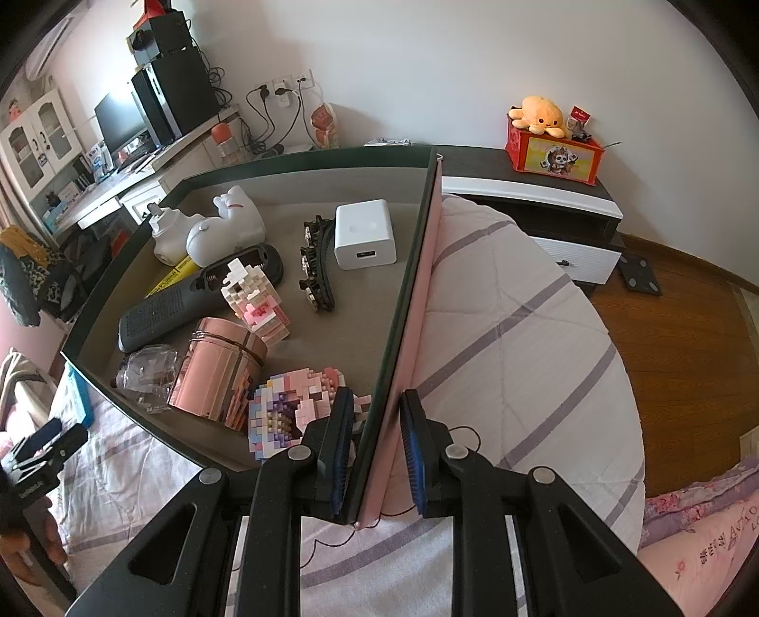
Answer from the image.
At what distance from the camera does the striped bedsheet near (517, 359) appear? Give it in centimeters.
approximately 14.5 cm
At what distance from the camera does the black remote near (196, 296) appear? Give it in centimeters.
approximately 18.1 cm
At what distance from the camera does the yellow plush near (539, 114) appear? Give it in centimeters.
approximately 62.4 cm
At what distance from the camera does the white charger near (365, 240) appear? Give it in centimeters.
approximately 18.2 cm
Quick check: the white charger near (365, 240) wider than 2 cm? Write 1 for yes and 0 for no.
1
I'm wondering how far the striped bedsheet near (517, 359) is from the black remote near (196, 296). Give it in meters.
approximately 0.212 m
